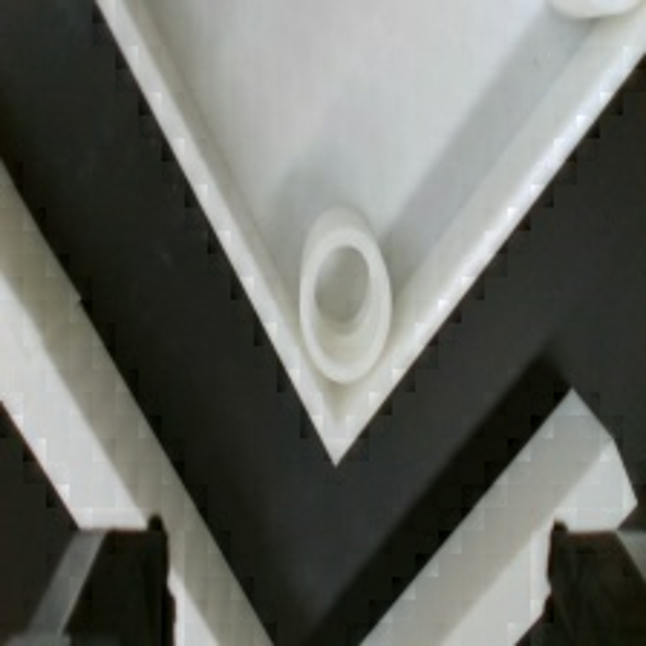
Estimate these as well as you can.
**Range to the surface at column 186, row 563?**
About 186 millimetres.

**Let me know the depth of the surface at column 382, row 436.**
About 202 millimetres.

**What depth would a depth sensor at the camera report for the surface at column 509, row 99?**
About 176 millimetres.

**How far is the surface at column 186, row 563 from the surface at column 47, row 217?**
About 96 millimetres.

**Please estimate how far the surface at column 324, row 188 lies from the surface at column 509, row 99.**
About 74 millimetres.

